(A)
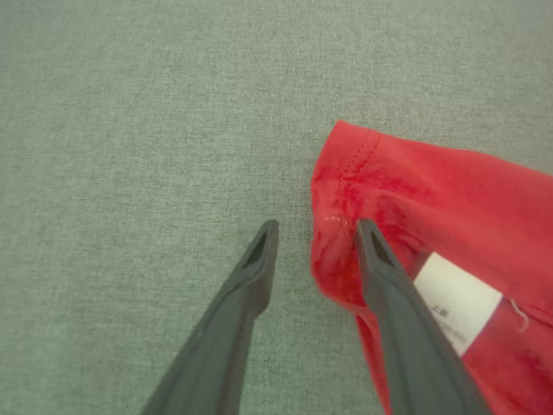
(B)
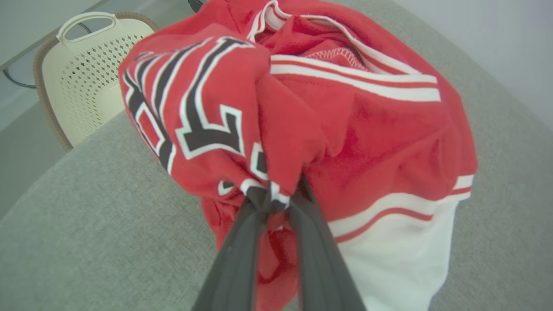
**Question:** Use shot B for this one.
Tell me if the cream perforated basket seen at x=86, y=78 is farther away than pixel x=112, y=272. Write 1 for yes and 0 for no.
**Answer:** 1

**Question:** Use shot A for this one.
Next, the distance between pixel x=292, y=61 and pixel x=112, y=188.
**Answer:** Roughly 11.0 cm.

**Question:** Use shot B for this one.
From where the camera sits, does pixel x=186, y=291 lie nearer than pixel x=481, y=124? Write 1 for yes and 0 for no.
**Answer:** 1

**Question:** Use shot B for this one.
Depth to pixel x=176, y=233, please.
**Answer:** Roughly 12.6 cm.

